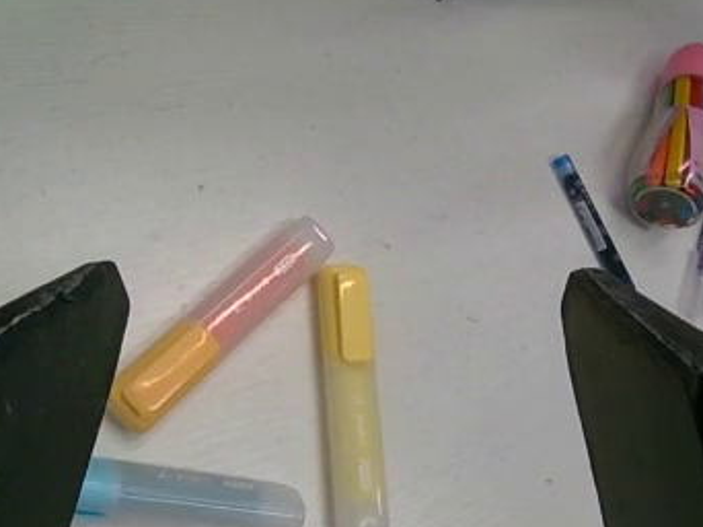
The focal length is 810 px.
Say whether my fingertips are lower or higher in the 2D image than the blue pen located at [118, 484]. Higher.
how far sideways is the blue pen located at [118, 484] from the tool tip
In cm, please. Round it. Left 8 centimeters.
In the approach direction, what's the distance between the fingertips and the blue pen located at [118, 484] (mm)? 19 millimeters.
